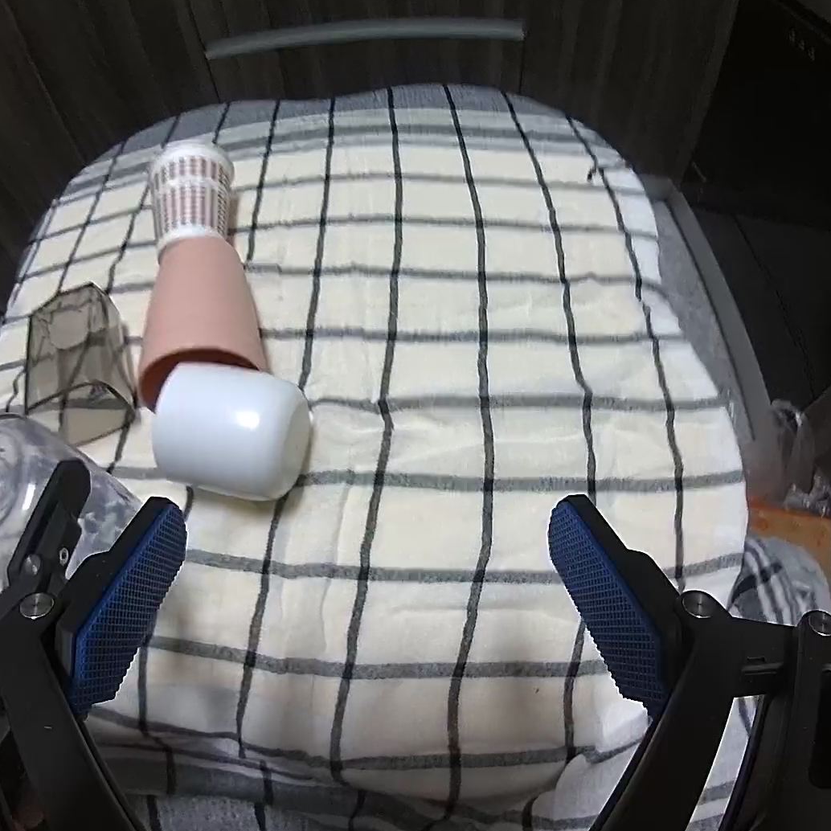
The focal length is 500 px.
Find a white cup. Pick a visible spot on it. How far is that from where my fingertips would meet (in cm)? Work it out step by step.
Where the fingertips would meet: at (370, 503), depth ≈ 12.9 cm
White cup: at (231, 429), depth ≈ 22.4 cm
Ahead = object depth - fingertip depth = 22.4 - 12.9 = 9.5 cm
Right of the fingertips ≈ -6.4 cm
Down from the fingertips ≈ -0.7 cm
Total distance = sqrt(ahead^2 + right^2 + down^2) = sqrt(9.5^2 + (-6.4)^2 + (-0.7)^2) = 11.5 cm
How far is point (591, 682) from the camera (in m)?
0.196
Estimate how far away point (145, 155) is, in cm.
47.2
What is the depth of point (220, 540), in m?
0.255
